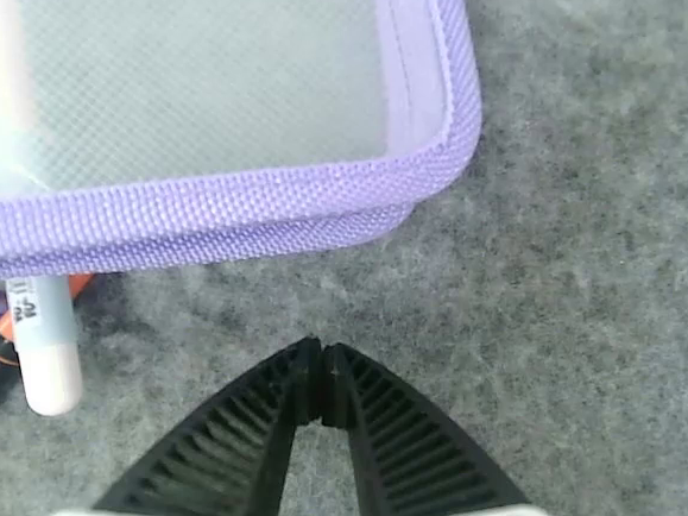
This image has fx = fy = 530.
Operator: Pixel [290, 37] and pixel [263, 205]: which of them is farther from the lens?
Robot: Pixel [290, 37].
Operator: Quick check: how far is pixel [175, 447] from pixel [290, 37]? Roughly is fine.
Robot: About 101 millimeters.
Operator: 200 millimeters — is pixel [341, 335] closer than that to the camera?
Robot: Yes.
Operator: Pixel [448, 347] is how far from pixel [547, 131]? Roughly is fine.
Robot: About 61 millimeters.
